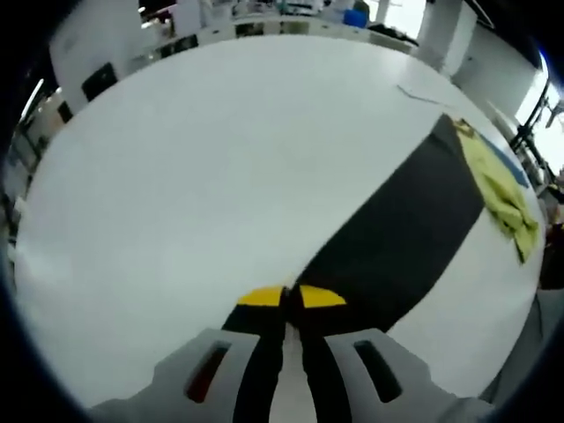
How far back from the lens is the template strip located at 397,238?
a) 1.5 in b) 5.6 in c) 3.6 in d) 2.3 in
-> b
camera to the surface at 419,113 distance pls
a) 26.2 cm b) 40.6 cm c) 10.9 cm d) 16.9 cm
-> a
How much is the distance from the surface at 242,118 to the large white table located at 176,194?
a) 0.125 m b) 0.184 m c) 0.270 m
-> a
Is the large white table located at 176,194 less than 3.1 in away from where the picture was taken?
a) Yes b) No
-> b
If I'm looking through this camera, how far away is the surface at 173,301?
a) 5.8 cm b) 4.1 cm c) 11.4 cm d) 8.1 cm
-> c
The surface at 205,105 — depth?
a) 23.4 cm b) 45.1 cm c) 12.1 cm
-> a
